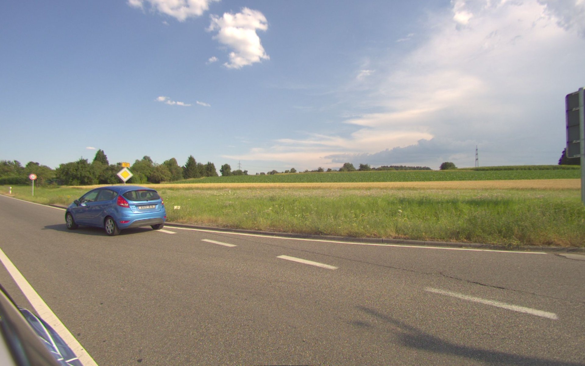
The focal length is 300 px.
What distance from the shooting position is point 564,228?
7129 mm

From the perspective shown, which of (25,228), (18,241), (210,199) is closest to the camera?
(18,241)

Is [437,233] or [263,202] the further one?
[263,202]

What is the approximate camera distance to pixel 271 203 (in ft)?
48.1

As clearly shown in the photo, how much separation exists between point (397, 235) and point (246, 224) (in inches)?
179

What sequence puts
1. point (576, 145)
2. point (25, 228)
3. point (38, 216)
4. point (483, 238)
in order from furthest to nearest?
1. point (38, 216)
2. point (576, 145)
3. point (25, 228)
4. point (483, 238)

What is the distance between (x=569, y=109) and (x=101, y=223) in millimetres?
17567

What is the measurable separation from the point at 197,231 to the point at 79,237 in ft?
10.5

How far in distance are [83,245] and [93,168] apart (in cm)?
7956

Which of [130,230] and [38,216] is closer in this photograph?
[130,230]

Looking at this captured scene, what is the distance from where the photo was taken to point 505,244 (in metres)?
7.20

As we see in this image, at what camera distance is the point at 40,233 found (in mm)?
9322

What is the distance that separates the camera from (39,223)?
11981 millimetres

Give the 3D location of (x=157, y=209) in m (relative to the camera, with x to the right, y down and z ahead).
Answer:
(-3.75, 0.76, 8.77)

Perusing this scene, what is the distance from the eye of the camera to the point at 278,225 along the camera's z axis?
9.99 meters

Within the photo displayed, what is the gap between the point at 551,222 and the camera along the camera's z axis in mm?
7061

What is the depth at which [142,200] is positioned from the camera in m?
8.37

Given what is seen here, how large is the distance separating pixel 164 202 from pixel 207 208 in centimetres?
738

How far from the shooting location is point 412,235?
811 cm

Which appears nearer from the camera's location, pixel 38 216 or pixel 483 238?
pixel 483 238

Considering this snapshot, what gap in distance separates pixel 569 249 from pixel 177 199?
10.1 metres

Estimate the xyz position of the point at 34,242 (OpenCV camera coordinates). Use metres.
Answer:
(-6.55, 1.53, 7.87)

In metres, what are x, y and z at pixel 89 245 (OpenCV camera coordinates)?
(-4.93, 1.52, 7.55)
